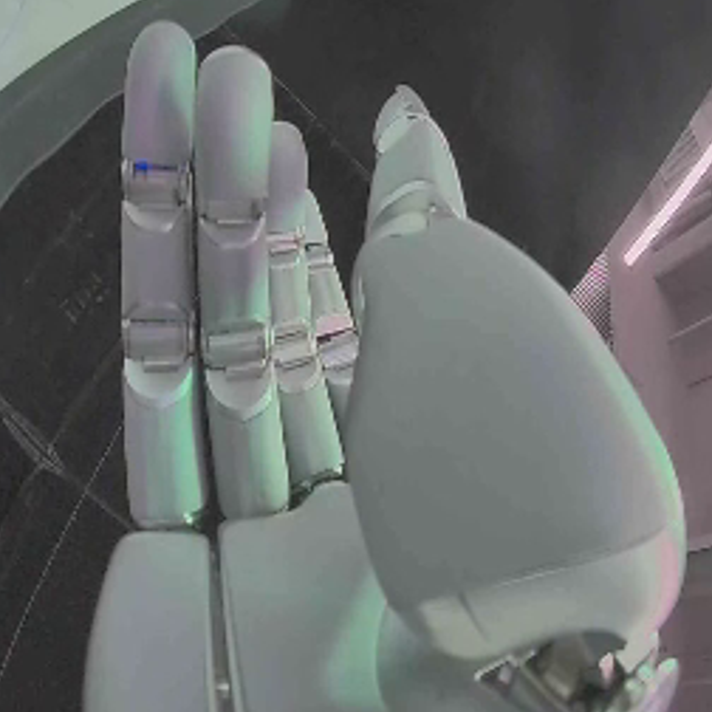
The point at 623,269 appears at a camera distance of 1.906 meters.
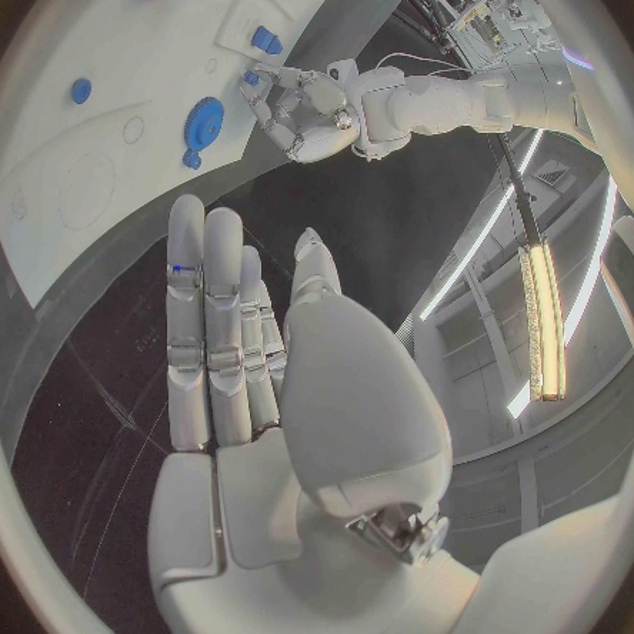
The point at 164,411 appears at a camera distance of 0.556 meters.
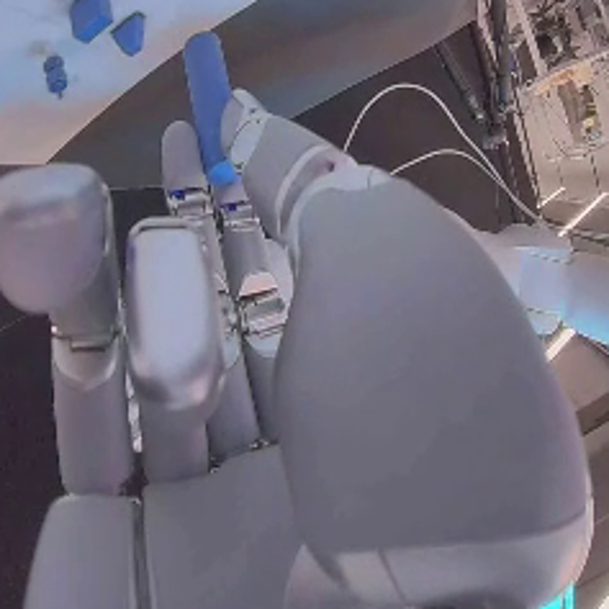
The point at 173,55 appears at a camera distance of 0.253 meters.
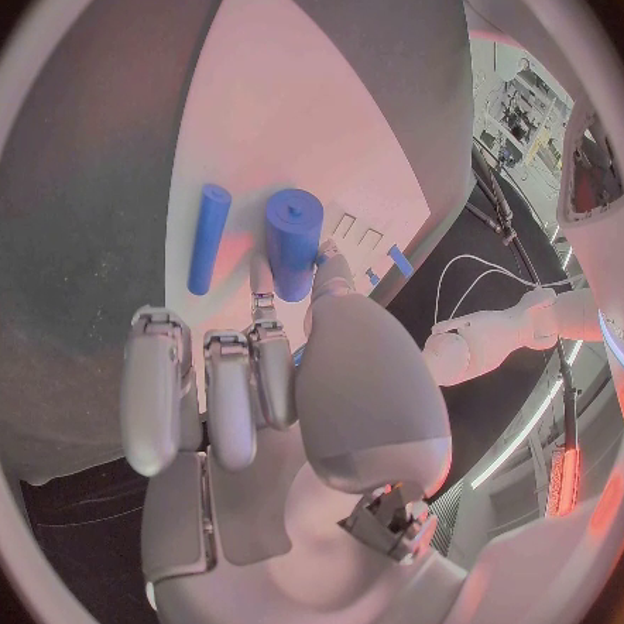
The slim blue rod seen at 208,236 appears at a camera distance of 0.080 meters.
